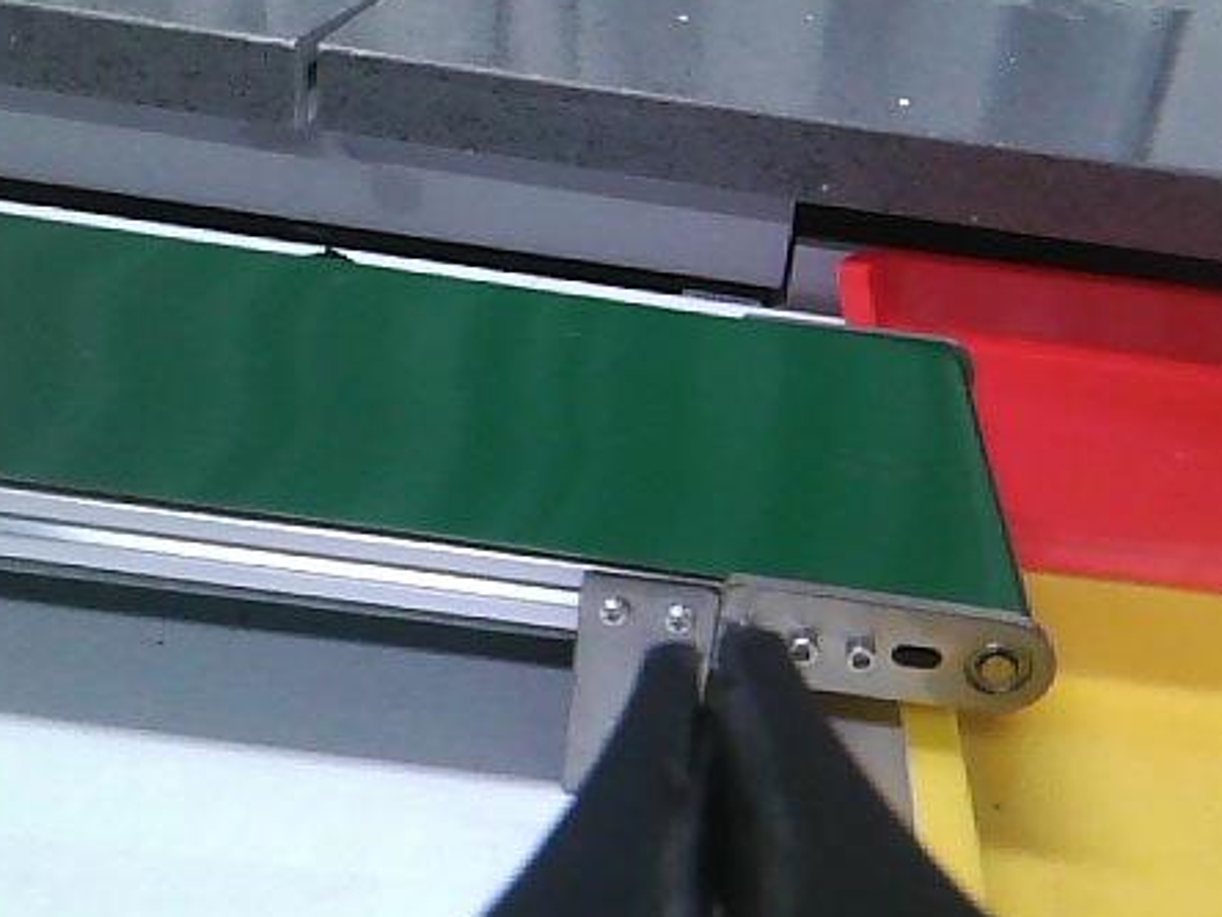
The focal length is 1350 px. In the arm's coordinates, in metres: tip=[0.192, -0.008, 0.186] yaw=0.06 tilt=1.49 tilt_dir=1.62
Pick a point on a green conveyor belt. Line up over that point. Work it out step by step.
Green conveyor belt: pixel (37, 351)
Spot straight below the gripper: below the image
Offset right in the image ≈ -0.180 m
Offset up in the image ≈ 0.251 m
Image right, in the arm's axes = (cos(yaw), sin(yaw)) = (cos(0.06), sin(0.06)) = (0.998, 0.060)
Image up, in the arm's axes = (-sin(yaw), cos(yaw)) = (-0.060, 0.998)
Move = offset right * image right + offset up * image up = -0.180 * (0.998, 0.060) + 0.251 * (-0.060, 0.998) = (-0.195, 0.240) m
Target = tip + move = (0.192, -0.008) + (-0.195, 0.240) = (-0.003, 0.232) m
Distance to move = sqrt((-0.195)^2 + 0.240^2) = 0.309 m
Lined up to begin with (within 0.02 m)? 0.309 >= 0.02, so no
